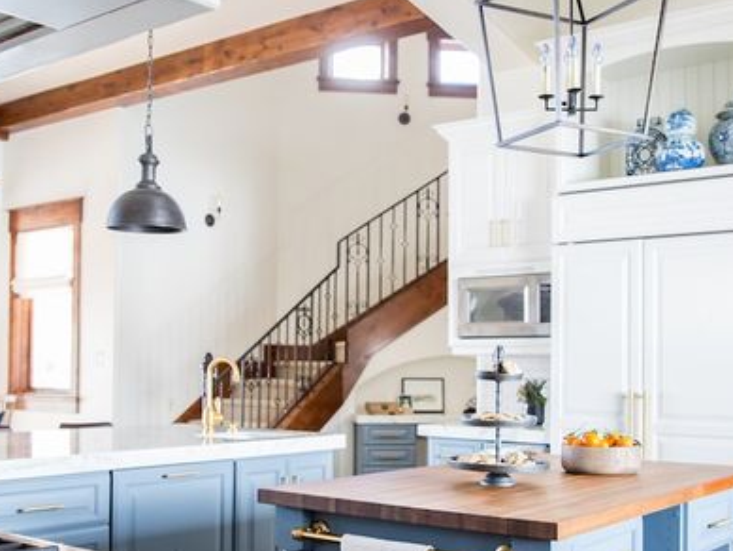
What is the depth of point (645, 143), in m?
4.840
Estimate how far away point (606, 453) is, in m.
2.994
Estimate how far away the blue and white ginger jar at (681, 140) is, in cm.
468.8
